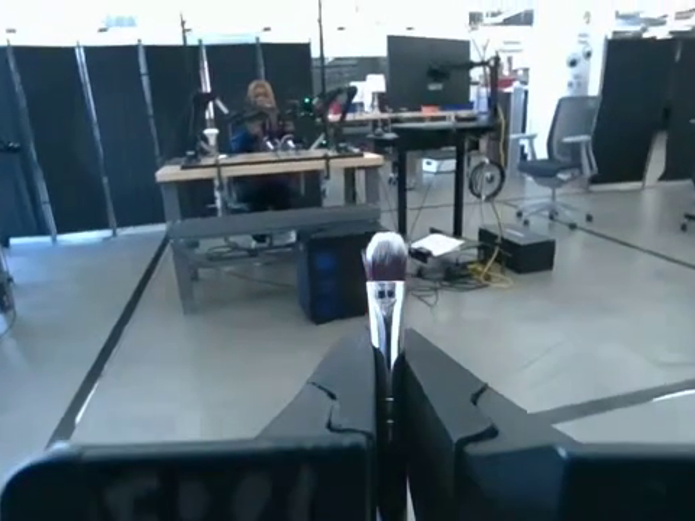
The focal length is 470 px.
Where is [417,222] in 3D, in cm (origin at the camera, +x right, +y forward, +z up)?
(54.2, 364.2, 29.7)

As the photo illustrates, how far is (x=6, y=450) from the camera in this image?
5.334 ft

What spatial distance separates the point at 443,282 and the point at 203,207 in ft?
5.05

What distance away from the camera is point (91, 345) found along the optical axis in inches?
92.45

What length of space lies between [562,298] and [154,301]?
7.890 ft

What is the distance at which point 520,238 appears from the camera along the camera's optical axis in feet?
10.15

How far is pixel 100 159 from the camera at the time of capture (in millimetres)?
4100

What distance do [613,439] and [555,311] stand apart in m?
0.99

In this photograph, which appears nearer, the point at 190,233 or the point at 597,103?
the point at 190,233

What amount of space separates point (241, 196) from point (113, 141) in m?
1.94

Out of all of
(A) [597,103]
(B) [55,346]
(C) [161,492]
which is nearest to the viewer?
(C) [161,492]

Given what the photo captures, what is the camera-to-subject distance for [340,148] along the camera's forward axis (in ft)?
9.88

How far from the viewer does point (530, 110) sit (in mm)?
4477

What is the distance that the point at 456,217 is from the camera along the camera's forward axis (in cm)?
335.6

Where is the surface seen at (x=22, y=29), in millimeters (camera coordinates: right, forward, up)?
(-2614, 3734, 1857)

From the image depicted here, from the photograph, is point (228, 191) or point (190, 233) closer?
point (190, 233)

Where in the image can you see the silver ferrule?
(382, 307)

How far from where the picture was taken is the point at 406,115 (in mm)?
2908
